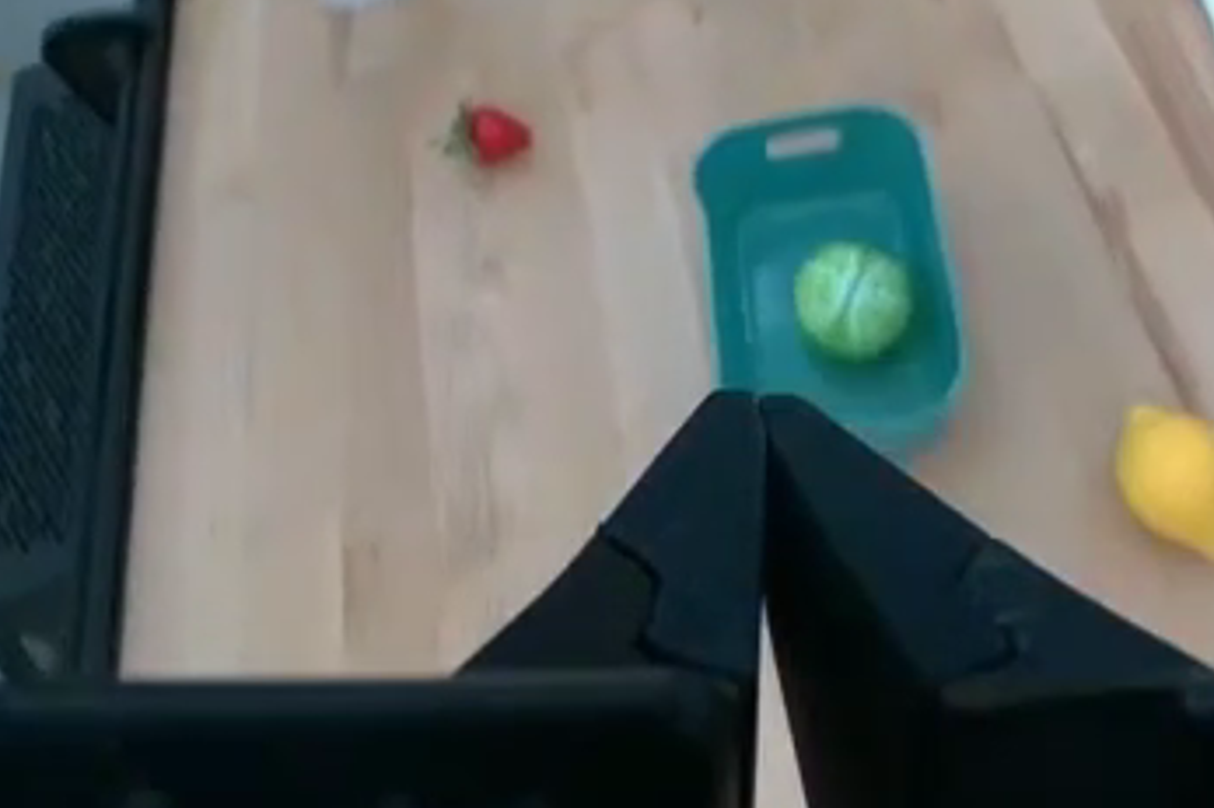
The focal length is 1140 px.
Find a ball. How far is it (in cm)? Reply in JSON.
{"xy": [855, 299], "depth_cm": 48.0}
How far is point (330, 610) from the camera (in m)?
0.513
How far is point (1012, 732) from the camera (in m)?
0.050
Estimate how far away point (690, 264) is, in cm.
56.0
